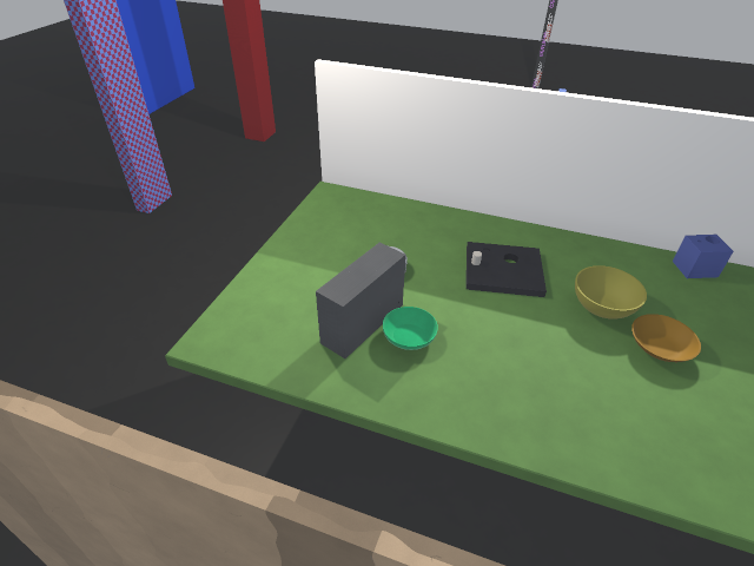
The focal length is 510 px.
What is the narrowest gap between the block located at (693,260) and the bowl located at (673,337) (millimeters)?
about 190 millimetres
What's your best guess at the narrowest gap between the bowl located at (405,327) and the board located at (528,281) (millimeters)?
about 135 millimetres
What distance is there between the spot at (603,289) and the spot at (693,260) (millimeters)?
about 213 millimetres
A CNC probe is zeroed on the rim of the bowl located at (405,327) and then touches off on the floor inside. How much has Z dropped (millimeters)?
about 27 millimetres
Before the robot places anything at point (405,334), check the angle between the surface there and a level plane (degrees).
about 0 degrees
